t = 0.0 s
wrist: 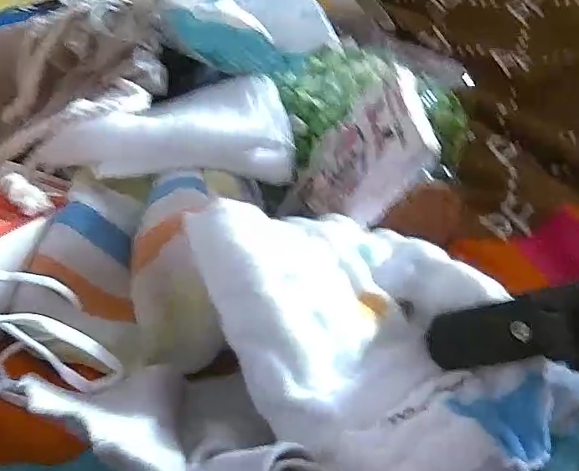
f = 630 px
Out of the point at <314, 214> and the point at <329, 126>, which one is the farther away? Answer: The point at <329, 126>.
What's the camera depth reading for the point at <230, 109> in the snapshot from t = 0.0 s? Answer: Roughly 10.4 inches.
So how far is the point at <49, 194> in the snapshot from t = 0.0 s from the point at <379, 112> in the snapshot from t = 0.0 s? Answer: Roughly 5.0 inches.
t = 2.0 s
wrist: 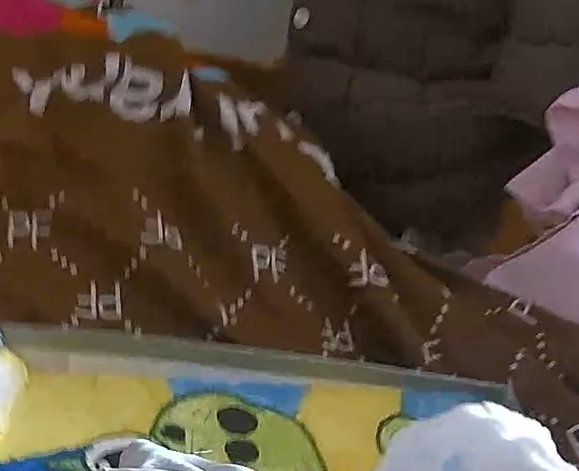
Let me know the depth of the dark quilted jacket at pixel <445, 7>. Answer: Roughly 26.4 inches.
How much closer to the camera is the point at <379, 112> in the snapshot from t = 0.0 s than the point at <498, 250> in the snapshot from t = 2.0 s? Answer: 16.2 inches.
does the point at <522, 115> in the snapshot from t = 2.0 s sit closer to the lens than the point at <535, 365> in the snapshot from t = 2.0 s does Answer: No.
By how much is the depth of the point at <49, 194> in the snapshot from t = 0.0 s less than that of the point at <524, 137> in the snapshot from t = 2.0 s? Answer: 15.5 inches.
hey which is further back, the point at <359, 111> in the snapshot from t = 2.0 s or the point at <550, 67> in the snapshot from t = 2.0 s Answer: The point at <359, 111> in the snapshot from t = 2.0 s.
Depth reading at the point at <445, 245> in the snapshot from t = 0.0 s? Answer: Roughly 11.5 inches.
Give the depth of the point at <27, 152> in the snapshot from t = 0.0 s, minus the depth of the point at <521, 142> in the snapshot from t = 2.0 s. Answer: -15.3 inches.
